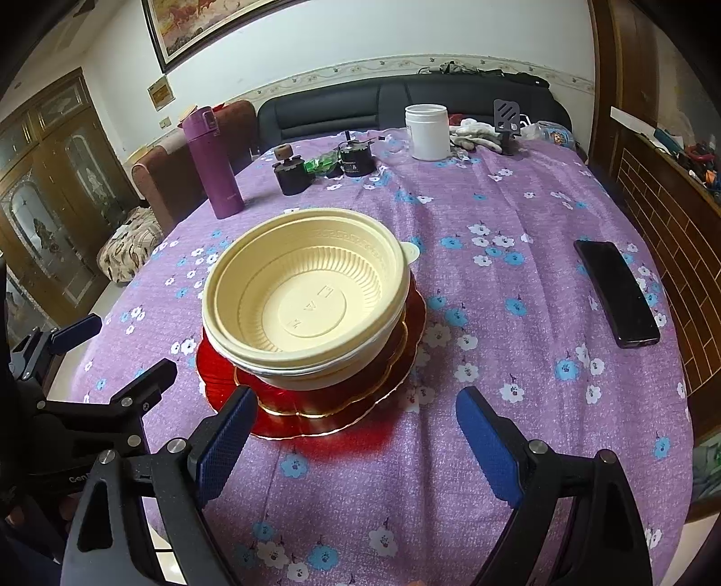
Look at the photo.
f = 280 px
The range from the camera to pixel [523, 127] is 37.5 in.
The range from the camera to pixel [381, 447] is 7.5 in.
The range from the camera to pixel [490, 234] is 12.4 in.
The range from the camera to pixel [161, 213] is 47.3 in.
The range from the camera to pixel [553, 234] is 11.4 in.
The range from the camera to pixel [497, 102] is 15.7 in.
